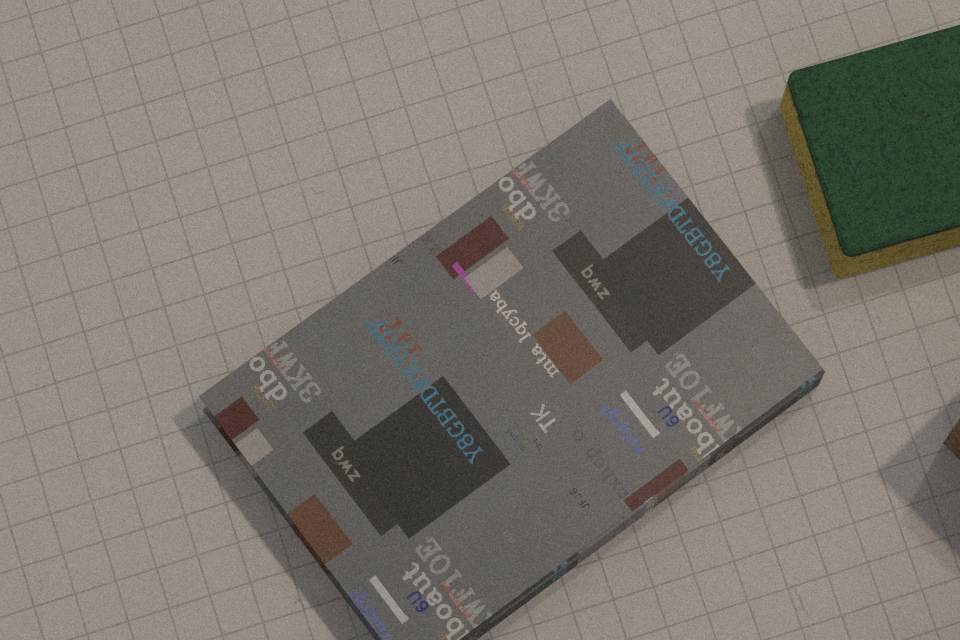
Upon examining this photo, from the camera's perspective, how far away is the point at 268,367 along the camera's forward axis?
1292 millimetres

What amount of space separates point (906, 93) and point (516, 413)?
0.177 metres

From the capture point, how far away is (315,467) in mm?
1285

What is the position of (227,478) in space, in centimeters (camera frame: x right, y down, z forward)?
(-8.8, 5.6, 130.7)

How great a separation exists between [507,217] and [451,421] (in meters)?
0.075

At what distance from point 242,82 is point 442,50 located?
7.3 cm

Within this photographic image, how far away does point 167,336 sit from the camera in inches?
51.92

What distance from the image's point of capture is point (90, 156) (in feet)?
4.375

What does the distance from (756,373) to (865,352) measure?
0.160 feet

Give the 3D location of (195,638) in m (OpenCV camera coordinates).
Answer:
(-0.099, 0.110, 1.294)

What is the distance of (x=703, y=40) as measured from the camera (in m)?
1.346

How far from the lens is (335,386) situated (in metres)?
1.291

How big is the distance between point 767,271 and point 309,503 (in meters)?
0.185

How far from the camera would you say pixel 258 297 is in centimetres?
132.2

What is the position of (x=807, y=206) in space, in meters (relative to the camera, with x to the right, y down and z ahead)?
(0.117, -0.041, 1.333)

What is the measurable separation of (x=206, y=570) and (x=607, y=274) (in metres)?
0.174

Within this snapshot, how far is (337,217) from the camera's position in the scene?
4.362ft

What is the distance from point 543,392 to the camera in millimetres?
1292
